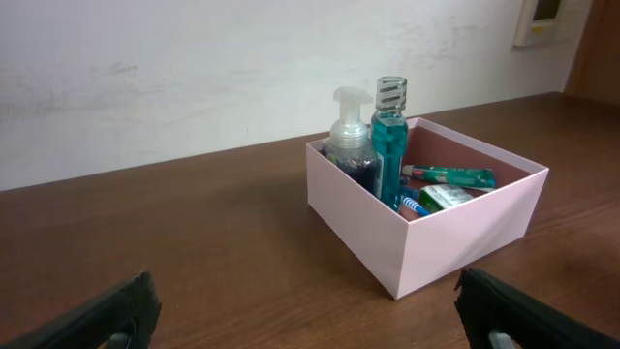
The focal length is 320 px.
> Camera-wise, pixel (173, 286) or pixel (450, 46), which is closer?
Pixel (173, 286).
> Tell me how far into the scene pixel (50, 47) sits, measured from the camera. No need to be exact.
18 inches.
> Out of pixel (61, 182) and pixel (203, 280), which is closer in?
Pixel (203, 280).
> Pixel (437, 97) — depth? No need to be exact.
30 inches.
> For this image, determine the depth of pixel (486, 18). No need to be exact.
28 inches.
